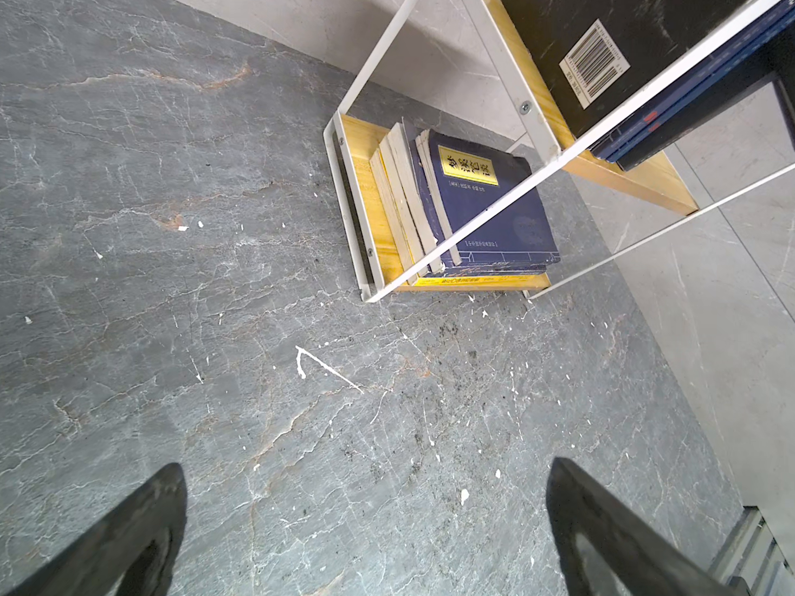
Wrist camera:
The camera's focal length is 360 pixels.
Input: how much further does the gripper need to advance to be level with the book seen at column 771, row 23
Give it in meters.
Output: That'd be 0.146 m.
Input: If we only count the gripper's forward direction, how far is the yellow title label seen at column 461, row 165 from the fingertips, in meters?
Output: 0.314 m along the approach axis.
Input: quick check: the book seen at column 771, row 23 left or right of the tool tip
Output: Looks like right.
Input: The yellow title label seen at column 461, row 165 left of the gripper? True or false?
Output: False.
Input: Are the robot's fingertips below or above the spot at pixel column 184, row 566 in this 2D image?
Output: The robot's fingertips appear above the spot at pixel column 184, row 566 in the 2D image.
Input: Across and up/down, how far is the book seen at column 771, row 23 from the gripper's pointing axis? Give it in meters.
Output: It's 0.195 m to the right and 0.113 m up.
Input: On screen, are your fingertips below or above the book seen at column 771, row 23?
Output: The fingertips appear below the book seen at column 771, row 23 in the 2D image.
